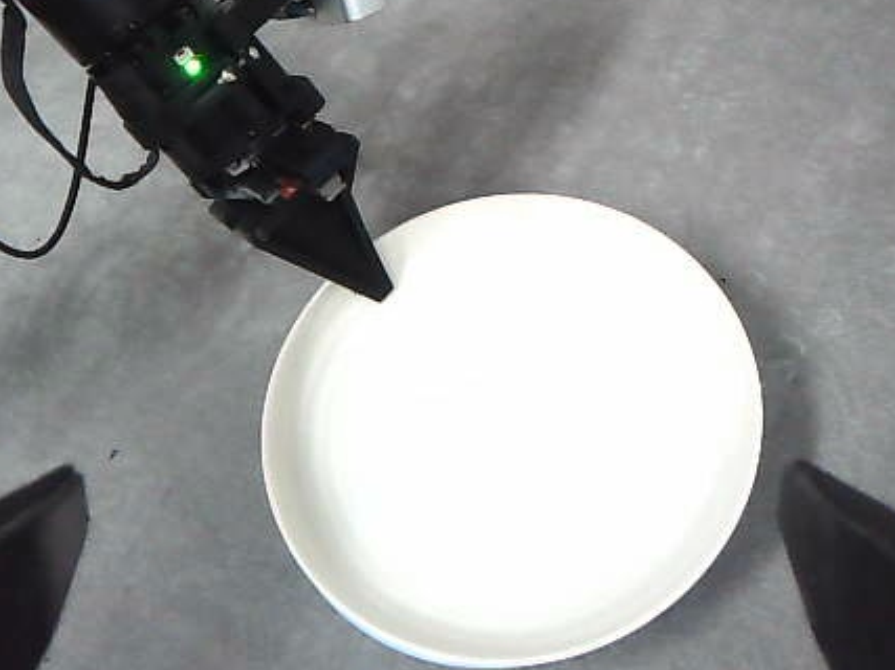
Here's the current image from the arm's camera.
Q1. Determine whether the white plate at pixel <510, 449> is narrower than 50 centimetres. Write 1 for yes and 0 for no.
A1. 1

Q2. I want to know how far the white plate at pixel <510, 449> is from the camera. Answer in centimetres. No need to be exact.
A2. 41

